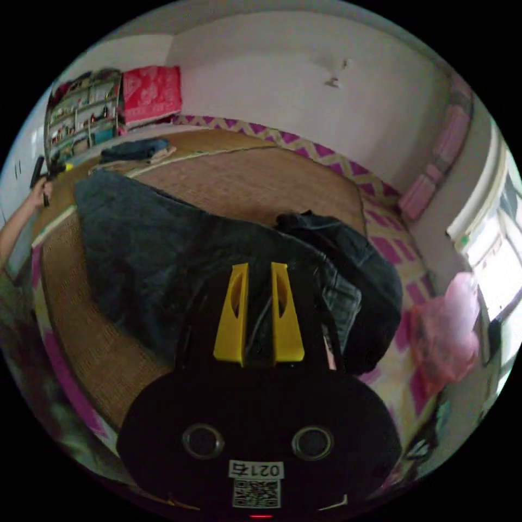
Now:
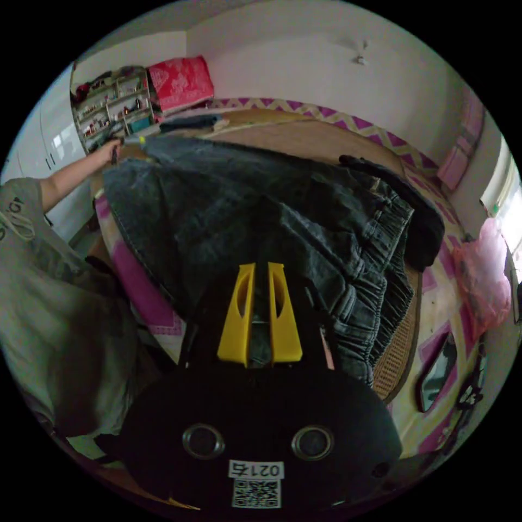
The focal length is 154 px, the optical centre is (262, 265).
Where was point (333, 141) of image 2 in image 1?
[283, 178]
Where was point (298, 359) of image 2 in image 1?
on the gripper
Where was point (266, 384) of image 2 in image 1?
on the gripper
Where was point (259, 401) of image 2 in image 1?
on the gripper
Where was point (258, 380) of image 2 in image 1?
on the gripper
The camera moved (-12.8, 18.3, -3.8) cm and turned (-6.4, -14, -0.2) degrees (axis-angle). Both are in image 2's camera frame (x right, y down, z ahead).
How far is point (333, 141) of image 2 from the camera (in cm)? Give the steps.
Same point in image 1: (283, 178)
Lens distortion: too large to triangulate
Depth ≈ 66.8 cm
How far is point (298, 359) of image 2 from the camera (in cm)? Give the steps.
Same point in image 1: it moves with the camera, so can't triangulate
Depth ≈ 5.7 cm
